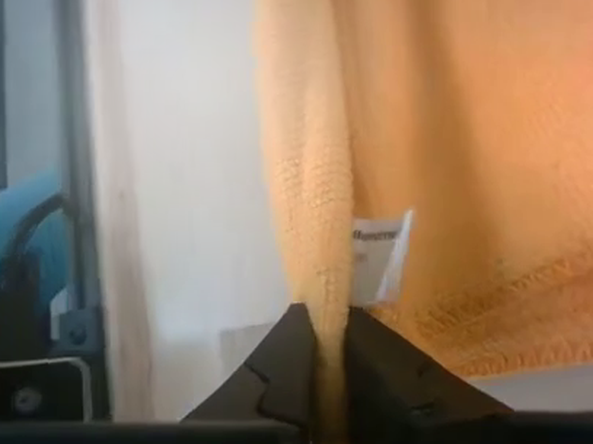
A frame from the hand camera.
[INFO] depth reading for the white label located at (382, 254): 10.4 centimeters
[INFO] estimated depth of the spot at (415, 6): 12.9 centimeters
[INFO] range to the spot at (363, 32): 13.1 centimeters
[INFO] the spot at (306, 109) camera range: 11.3 centimeters
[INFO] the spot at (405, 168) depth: 12.5 centimeters
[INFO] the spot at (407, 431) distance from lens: 6.3 centimeters
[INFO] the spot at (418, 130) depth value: 12.5 centimeters
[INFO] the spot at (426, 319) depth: 11.8 centimeters
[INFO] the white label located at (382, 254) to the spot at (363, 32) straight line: 6.5 centimeters
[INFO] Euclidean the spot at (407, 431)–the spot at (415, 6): 10.9 centimeters
